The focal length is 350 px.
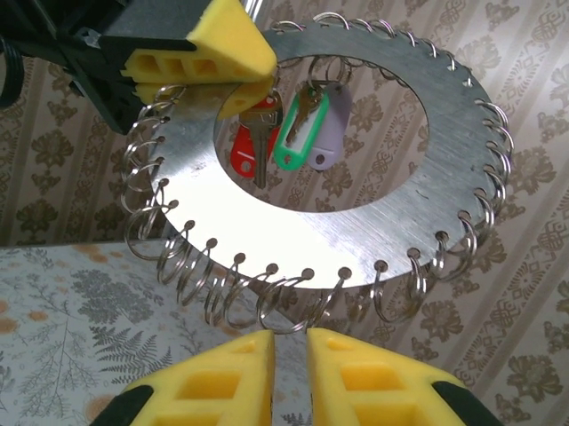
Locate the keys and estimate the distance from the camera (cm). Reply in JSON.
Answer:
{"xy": [293, 134], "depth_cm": 18.6}

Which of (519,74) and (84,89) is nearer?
(84,89)

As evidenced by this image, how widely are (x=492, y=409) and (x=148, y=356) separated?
0.523 m

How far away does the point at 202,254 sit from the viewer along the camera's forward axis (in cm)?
11.5

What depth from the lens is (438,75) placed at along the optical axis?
0.147 metres

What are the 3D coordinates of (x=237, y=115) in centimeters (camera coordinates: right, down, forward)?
(-2.6, -5.2, 18.6)

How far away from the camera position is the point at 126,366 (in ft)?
1.438

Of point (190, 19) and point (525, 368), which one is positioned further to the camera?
point (525, 368)

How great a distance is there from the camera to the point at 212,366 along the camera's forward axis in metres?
0.071

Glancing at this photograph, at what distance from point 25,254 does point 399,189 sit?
2.144 feet

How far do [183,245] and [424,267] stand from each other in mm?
79

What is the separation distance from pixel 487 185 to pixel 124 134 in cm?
18.3

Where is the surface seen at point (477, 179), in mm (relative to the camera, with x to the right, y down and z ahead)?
(67, -12, 120)

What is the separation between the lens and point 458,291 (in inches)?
22.29

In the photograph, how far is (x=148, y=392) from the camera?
0.203 ft

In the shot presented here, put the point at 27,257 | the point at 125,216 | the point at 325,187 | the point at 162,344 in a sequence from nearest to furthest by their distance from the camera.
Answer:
the point at 162,344
the point at 27,257
the point at 325,187
the point at 125,216

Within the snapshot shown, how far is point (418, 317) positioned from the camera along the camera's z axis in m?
0.599

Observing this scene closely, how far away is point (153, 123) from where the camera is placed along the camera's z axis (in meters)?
0.150
